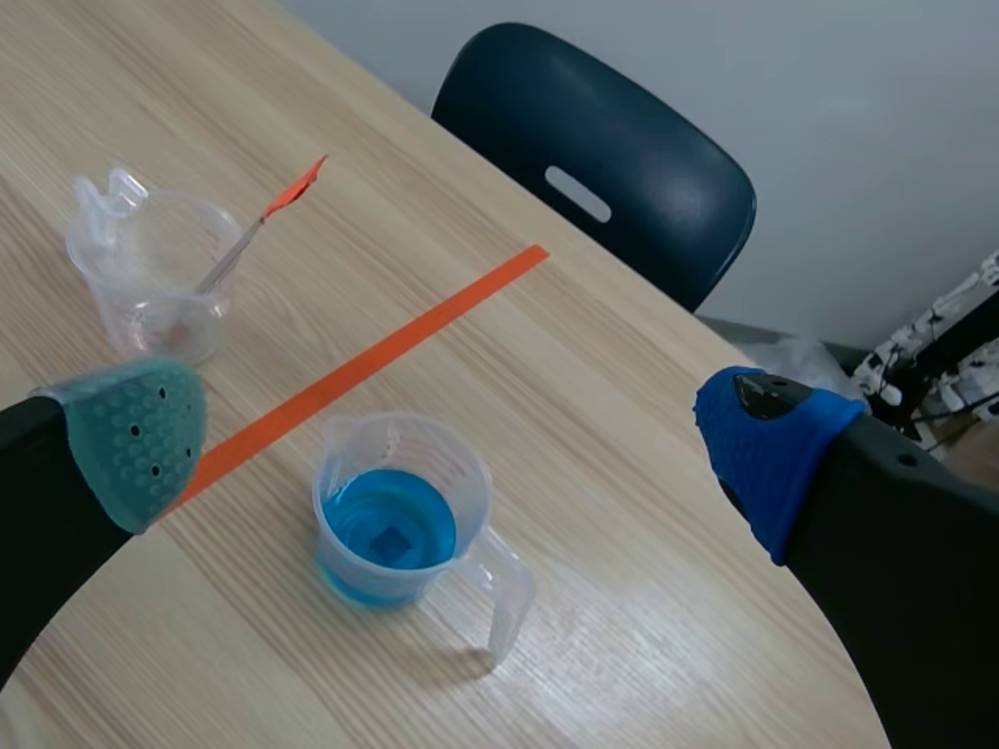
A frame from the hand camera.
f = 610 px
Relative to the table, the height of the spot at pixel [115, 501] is 28.6 cm.
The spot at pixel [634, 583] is 0.0 cm above the table.
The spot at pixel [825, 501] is 32.1 cm above the table.
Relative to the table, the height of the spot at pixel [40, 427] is 30.2 cm.
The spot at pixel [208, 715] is 0.0 cm above the table.
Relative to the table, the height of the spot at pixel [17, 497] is 29.8 cm.
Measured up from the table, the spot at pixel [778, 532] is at 30.9 cm.
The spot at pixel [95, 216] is 8.5 cm above the table.
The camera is 38.1 cm above the table.
